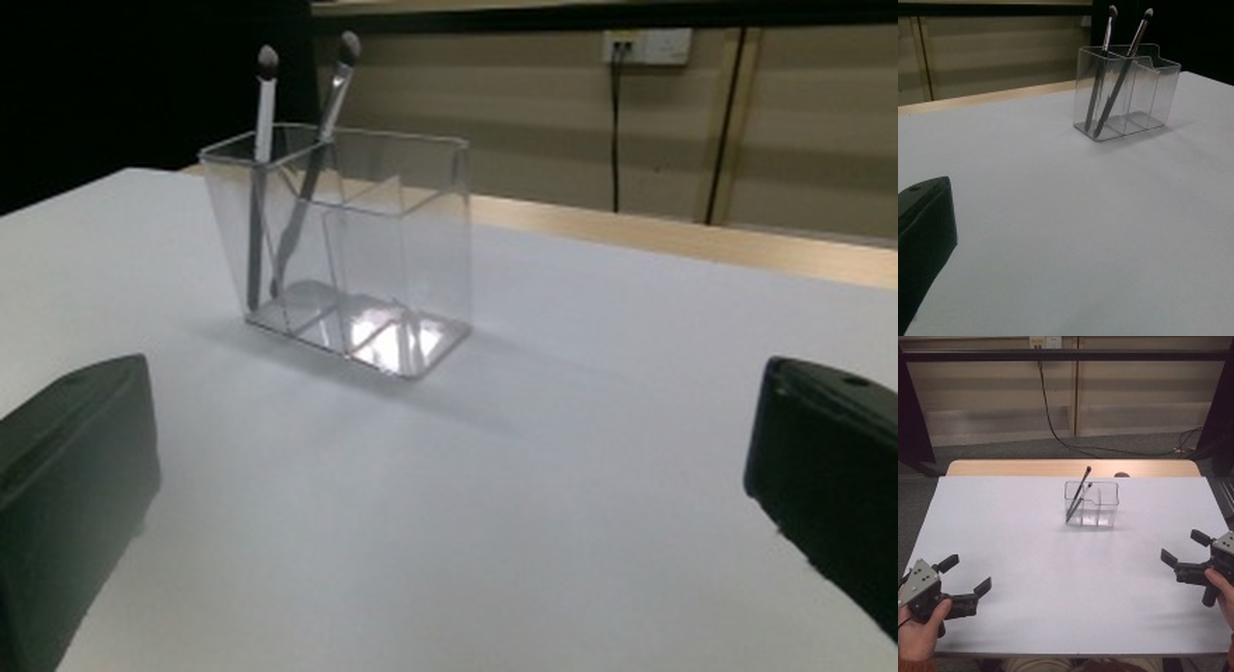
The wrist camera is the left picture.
### With the gripper opened to 7 cm, will the box at (349, 244) fit between the fingers?
No.

### How far does the box at (349, 244) lie from the point of view of this shot?
27.1 cm.

